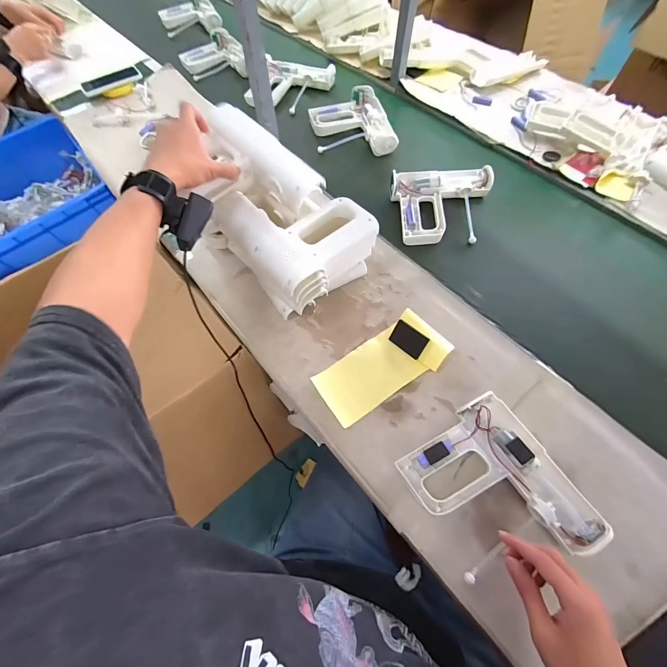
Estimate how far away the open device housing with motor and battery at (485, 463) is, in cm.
42.8
